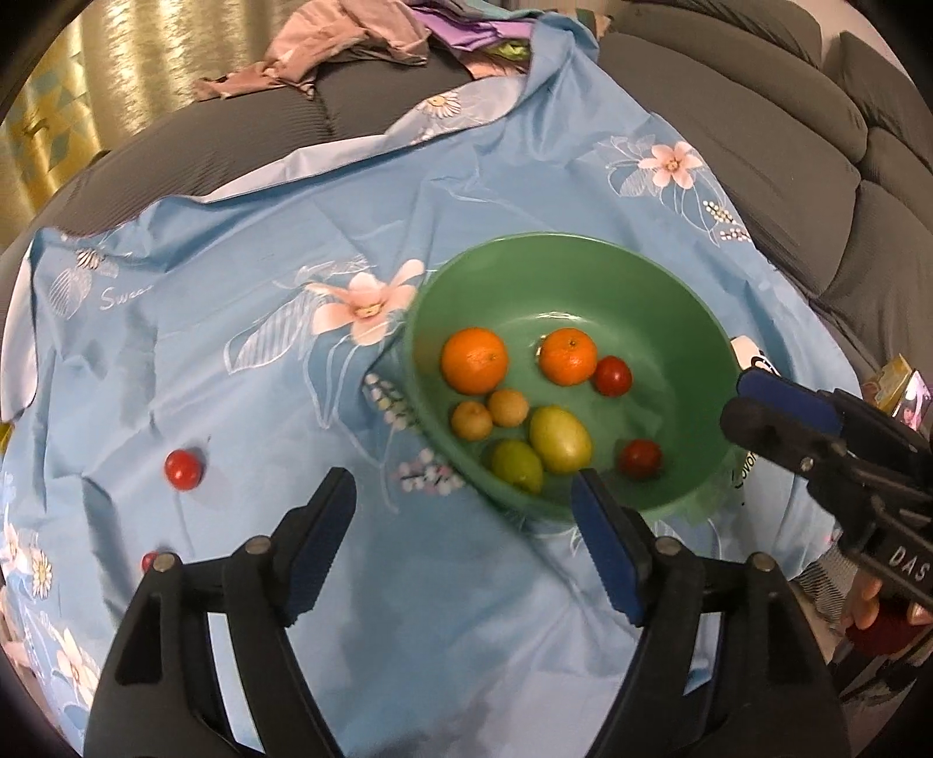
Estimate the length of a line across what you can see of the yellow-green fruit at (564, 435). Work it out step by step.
Real size ~ 3.2 cm
Edge pixels: (537, 453), (582, 425)
Apparent size = sqrt((582 - 537)**2 + (453 - 425)**2) = 53 px
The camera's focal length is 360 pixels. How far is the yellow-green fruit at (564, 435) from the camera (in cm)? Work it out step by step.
Depth = focal length * real size / apparent size = 360 * 3.2 / 53 = 21.7 cm
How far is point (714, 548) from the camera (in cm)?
18.3
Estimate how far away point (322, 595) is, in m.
0.173
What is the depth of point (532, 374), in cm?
25.9
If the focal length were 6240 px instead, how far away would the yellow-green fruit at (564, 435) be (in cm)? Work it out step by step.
Depth = focal length * real size / apparent size = 6240 * 3.2 / 53 = 376.8 cm
